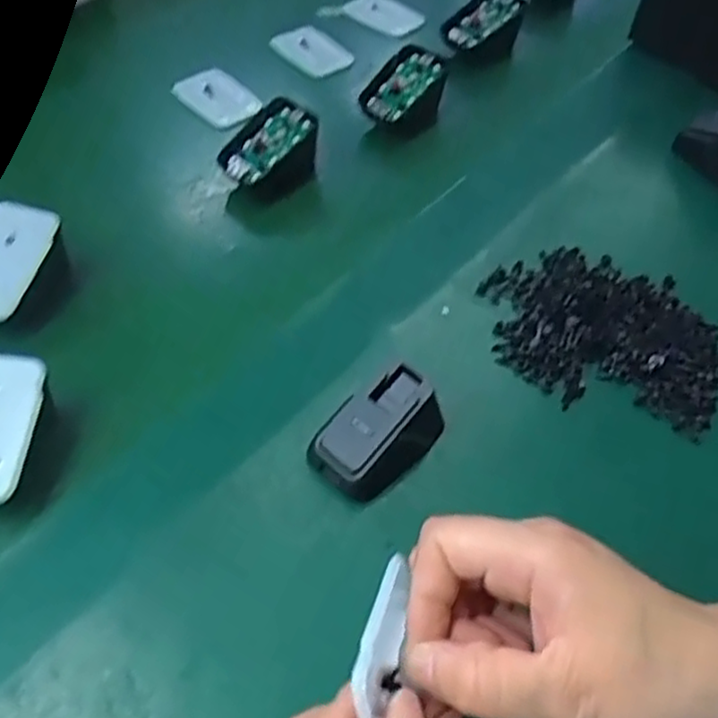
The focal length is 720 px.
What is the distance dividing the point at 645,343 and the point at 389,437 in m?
0.172

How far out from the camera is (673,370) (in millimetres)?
404

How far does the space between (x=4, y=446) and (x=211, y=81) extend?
1.138 feet

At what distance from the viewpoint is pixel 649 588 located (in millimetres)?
229

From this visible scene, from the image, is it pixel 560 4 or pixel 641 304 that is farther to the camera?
pixel 560 4

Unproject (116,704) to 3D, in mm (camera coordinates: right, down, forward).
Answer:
(-99, 141, 292)

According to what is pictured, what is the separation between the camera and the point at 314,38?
0.607 m

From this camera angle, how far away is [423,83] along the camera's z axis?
522 mm

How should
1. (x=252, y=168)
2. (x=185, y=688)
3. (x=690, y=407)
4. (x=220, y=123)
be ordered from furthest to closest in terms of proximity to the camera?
(x=220, y=123) > (x=252, y=168) > (x=690, y=407) > (x=185, y=688)

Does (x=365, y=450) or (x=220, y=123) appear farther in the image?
(x=220, y=123)

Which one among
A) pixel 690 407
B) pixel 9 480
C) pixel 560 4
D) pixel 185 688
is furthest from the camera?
pixel 560 4

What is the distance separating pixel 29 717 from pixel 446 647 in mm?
176

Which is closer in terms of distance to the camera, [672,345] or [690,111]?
[672,345]

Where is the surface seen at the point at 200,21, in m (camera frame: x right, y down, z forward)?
(-0.146, -0.311, 0.660)

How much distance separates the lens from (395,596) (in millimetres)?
255

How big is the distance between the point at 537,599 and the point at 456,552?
0.029 meters

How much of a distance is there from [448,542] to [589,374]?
196 mm

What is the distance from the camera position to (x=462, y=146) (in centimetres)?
57.3

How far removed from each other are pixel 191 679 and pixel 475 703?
140 millimetres

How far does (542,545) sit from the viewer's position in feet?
0.761

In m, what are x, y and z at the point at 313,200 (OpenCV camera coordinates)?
(-0.032, -0.112, 0.506)

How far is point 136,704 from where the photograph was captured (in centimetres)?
29.3

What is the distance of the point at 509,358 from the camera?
1.334 feet
